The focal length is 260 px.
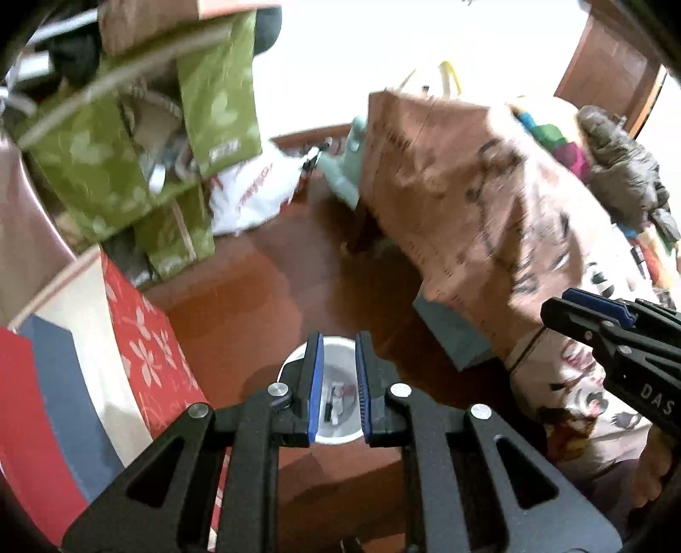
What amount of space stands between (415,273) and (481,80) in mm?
1458

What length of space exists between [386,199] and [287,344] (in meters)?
0.400

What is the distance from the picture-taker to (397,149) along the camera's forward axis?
0.403 meters

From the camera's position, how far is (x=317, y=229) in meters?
0.799

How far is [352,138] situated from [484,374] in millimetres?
756

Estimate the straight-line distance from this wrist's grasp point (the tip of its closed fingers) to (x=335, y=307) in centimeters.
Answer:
54.8

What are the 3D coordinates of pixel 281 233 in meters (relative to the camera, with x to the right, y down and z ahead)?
(-0.180, -0.124, 0.769)

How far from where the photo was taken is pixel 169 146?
33.2cm

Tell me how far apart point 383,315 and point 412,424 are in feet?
2.083

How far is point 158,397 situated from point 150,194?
1.088 ft

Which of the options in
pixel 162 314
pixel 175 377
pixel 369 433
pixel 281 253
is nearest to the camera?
pixel 369 433

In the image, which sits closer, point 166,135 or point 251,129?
point 166,135

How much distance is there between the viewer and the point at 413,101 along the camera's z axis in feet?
1.140

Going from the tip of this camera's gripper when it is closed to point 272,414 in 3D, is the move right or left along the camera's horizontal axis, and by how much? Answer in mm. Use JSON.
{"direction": "left", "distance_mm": 20}

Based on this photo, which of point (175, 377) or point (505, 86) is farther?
point (505, 86)

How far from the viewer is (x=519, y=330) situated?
312 millimetres

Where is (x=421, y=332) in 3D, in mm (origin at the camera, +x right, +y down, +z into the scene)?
(217, 155, 676)

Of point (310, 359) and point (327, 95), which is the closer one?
point (310, 359)

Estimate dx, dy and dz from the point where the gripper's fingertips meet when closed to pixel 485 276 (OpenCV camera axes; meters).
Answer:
(0.200, -0.032, 0.195)

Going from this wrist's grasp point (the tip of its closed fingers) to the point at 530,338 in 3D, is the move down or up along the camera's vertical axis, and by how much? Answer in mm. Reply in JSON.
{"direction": "down", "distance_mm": 59}

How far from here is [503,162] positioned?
28.1 centimetres

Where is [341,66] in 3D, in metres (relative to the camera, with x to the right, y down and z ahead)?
(-0.002, -0.807, 0.776)

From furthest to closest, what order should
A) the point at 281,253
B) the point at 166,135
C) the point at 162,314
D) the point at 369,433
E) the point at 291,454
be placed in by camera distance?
the point at 281,253 > the point at 162,314 > the point at 291,454 > the point at 166,135 > the point at 369,433

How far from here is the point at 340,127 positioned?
41.03 inches

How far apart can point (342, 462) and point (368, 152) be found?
66.4 cm

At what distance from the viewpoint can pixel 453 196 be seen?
0.356 m

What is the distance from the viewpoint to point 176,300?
1.989ft
